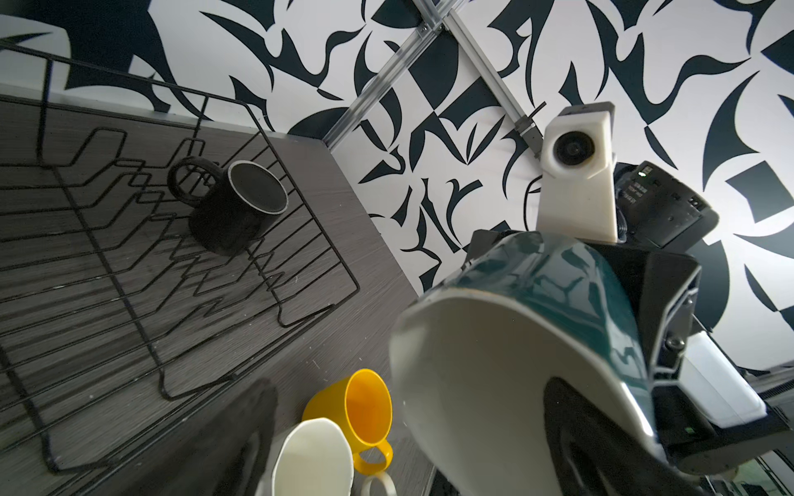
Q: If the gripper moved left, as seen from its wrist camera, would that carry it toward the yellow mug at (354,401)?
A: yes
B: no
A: A: yes
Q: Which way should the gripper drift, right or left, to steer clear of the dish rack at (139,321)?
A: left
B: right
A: B: right
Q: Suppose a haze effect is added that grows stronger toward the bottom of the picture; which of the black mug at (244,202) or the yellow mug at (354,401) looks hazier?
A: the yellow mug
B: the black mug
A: A: the yellow mug
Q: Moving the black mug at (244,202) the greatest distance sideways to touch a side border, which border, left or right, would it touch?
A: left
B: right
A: B: right
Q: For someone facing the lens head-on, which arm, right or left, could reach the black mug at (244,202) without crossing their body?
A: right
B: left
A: A: right
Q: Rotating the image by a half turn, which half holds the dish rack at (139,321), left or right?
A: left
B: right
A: B: right
